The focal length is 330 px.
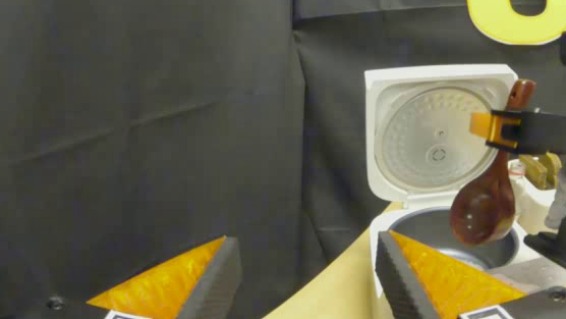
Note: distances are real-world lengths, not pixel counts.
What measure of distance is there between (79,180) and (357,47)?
33.24 inches

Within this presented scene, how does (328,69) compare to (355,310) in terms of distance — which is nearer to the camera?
(355,310)

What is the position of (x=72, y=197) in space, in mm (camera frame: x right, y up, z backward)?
(-418, -107, -553)

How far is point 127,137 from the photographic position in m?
0.63

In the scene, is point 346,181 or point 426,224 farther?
point 346,181

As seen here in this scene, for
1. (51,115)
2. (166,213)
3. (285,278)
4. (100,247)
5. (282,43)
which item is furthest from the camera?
(285,278)

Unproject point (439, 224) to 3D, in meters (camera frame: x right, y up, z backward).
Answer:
(0.283, -0.149, -0.545)

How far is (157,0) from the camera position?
60.1cm

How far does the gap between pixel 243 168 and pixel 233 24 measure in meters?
0.45

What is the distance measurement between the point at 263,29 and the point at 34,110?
67.1cm

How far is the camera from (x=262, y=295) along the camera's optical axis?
1038 millimetres

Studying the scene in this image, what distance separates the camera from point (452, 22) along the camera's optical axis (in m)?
0.71

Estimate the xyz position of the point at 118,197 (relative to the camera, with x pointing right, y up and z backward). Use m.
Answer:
(-0.351, -0.106, -0.635)

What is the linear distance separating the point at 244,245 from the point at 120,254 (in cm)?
39.3

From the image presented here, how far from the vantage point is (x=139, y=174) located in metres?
0.67

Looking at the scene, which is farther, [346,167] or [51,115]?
[346,167]

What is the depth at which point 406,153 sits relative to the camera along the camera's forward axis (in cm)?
52.2

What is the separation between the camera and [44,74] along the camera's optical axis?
0.46 meters

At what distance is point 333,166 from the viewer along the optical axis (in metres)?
1.09

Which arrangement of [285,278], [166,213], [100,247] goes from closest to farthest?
[100,247] < [166,213] < [285,278]

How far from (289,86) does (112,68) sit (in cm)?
57.2

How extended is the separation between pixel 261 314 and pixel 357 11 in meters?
1.19

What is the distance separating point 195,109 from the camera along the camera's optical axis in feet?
2.48
